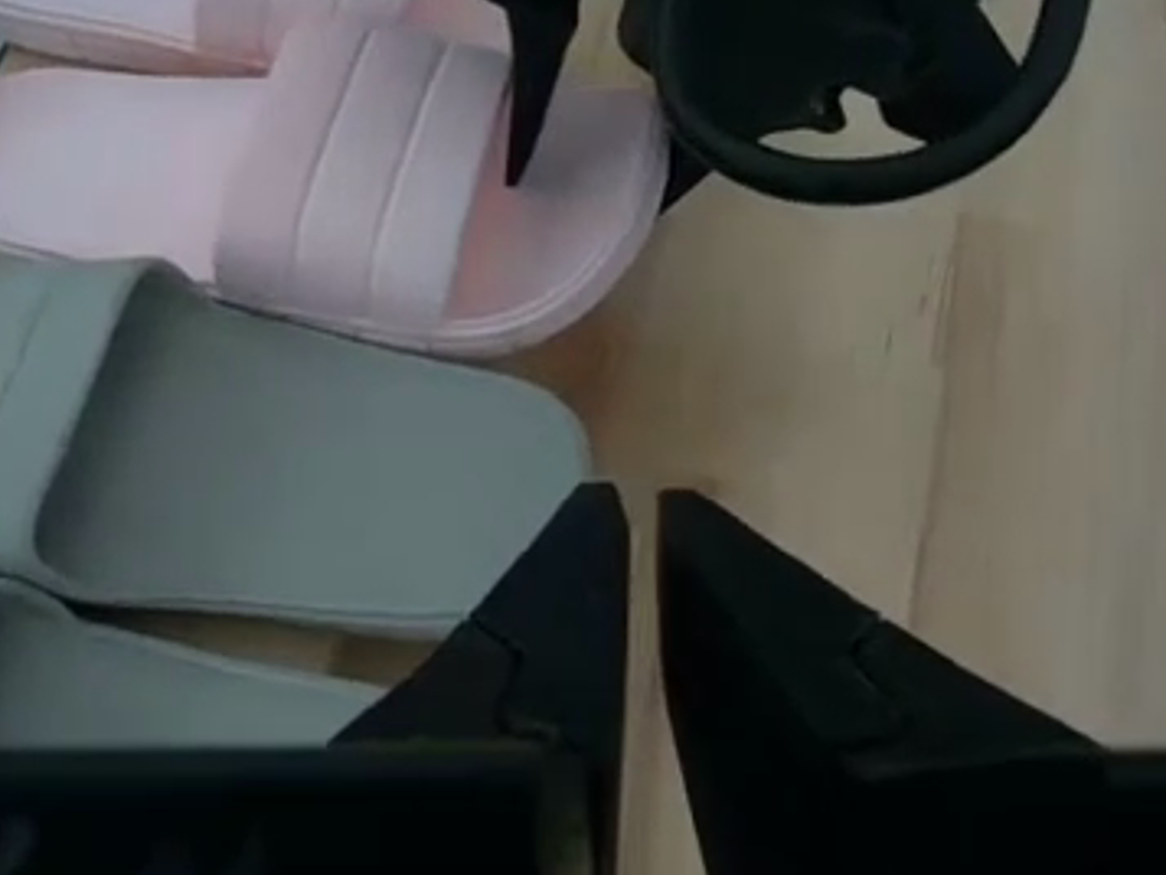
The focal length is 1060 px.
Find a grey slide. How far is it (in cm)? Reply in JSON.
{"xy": [102, 439], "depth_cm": 29.9}
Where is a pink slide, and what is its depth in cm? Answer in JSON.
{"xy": [308, 181], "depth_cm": 31.7}
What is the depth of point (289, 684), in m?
0.281
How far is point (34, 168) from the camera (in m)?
0.352
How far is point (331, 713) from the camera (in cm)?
27.6
